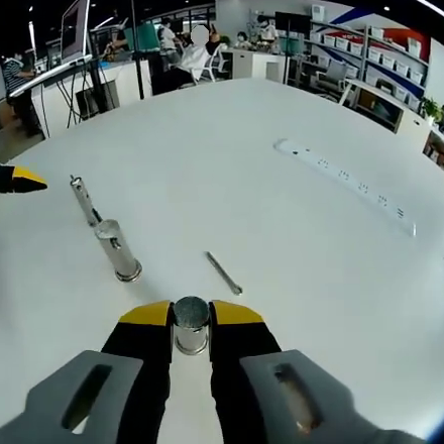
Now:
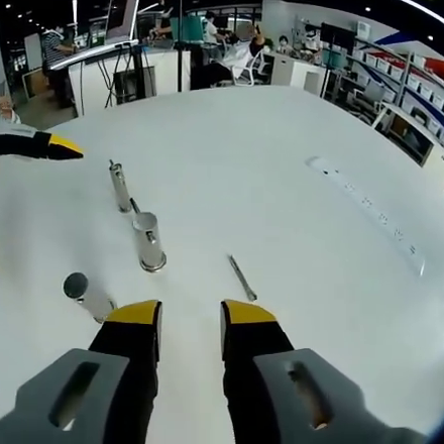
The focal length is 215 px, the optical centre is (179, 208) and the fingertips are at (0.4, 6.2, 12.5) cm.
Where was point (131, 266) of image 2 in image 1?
[107, 279]
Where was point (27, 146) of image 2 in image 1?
out of view
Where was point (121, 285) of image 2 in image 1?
[100, 300]
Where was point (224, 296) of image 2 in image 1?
[208, 295]
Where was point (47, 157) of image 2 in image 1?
[14, 191]
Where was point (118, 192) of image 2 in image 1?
[83, 206]
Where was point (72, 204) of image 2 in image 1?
[46, 228]
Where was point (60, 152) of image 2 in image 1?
[25, 185]
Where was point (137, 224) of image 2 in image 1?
[101, 233]
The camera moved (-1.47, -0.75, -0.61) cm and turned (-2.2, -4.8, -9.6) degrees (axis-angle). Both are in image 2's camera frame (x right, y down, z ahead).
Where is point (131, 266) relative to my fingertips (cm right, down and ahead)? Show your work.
Match in image 1: (107, 279)
Lens distortion: too large to triangulate
Depth by eye ≈ 20.6 cm
Right of the camera ≈ -4.8 cm
Down from the camera ≈ 5.9 cm
From the fingertips = (right, down, depth) - fingertips = (-4.8, 5.9, 20.6) - (0.4, 6.2, 12.5) = (-5.2, -0.3, 8.1) cm
If I closed now, would that point be between the fingertips? no
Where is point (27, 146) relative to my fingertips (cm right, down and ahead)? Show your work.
Match in image 1: out of view, so can't triangulate
Depth by eye ≈ 19.9 cm
Right of the camera ≈ -17.8 cm
Down from the camera ≈ -7.3 cm
From the fingertips = (right, down, depth) - fingertips = (-17.8, -7.3, 19.9) - (0.4, 6.2, 12.5) = (-18.2, -13.5, 7.4) cm
If I closed now, would that point be between the fingertips? no
